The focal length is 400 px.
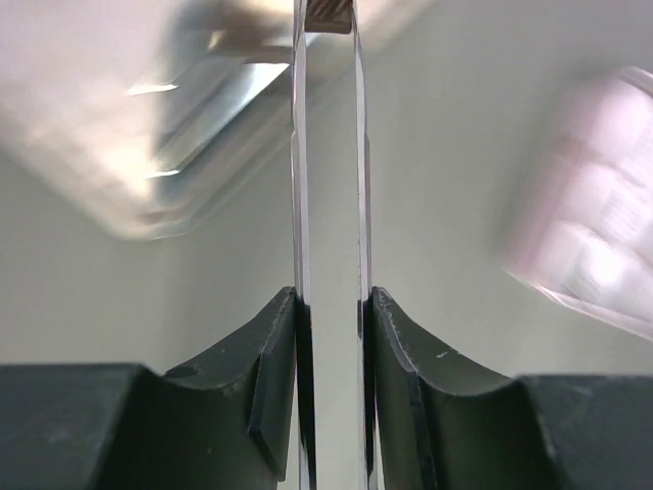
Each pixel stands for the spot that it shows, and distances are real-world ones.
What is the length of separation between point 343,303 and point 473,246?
0.131m

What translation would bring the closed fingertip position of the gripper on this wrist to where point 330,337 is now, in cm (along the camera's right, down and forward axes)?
(-0.3, 6.4, 21.3)

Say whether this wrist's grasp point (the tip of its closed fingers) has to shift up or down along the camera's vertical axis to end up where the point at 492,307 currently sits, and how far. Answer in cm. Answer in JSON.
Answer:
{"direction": "down", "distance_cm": 4.1}

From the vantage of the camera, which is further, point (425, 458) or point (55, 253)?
point (55, 253)

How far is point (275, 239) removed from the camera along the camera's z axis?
335 mm

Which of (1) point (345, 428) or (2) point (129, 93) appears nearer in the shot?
(2) point (129, 93)

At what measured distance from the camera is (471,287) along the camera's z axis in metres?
0.374

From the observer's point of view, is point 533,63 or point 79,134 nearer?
point 79,134

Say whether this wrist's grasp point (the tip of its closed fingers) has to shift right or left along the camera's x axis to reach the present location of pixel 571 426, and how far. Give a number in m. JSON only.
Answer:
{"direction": "right", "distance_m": 0.018}

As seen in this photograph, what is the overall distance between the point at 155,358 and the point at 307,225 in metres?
0.175

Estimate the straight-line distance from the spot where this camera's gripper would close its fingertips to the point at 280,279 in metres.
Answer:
0.199

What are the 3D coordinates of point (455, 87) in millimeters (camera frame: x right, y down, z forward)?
(103, -132, 331)

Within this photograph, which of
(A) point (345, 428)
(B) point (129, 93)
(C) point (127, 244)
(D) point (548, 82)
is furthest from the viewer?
(A) point (345, 428)

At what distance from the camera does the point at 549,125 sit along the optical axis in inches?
13.81

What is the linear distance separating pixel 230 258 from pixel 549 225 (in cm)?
27.3

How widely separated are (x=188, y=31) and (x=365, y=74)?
13.7 cm

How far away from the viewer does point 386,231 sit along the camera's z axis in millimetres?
349

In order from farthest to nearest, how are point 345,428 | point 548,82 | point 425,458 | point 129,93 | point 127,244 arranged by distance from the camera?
point 345,428, point 548,82, point 127,244, point 129,93, point 425,458

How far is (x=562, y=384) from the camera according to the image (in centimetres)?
3.3

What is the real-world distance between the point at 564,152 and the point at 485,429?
1.182ft

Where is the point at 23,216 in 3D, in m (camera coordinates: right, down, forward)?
(-0.235, -0.022, 0.301)

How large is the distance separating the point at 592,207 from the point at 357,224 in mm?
207

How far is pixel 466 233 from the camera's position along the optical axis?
14.22 inches

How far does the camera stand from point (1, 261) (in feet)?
1.002

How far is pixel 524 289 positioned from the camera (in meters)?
0.384

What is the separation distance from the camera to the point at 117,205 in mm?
307

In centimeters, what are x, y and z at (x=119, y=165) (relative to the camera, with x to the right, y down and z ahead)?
(-16.3, -6.1, 30.4)
